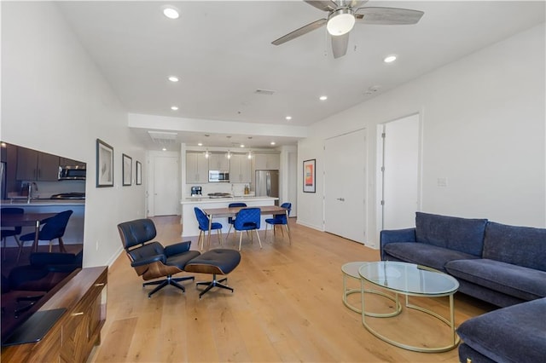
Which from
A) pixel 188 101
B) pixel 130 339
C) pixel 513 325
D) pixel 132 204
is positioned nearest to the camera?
pixel 513 325

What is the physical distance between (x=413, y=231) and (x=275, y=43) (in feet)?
9.99

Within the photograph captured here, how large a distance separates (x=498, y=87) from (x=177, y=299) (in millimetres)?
4372

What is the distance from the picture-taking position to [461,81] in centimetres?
325

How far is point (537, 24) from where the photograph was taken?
254 centimetres

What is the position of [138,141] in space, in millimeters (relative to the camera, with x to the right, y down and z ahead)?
(-3713, -1096, 6879)

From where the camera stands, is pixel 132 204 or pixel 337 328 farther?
pixel 132 204

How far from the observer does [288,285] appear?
3086 millimetres

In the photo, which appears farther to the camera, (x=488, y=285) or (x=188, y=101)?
(x=188, y=101)

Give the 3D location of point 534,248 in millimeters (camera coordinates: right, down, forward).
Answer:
(2457, 629, 2340)

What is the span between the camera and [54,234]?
1464 mm

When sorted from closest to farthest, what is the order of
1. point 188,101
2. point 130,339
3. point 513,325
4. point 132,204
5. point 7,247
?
point 7,247
point 513,325
point 130,339
point 188,101
point 132,204

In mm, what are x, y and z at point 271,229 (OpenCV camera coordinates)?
(-33, 1259, 6504)

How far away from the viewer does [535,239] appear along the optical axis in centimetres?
236

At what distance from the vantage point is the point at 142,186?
25.3 ft

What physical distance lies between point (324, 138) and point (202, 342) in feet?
17.3

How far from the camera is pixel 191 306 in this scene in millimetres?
2582

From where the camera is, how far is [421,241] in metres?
3.37

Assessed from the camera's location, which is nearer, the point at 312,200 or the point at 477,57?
the point at 477,57

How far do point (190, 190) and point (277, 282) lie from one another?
632 centimetres

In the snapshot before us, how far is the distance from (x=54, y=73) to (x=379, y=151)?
15.2 feet

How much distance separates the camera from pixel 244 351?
190 centimetres

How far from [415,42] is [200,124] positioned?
15.3ft
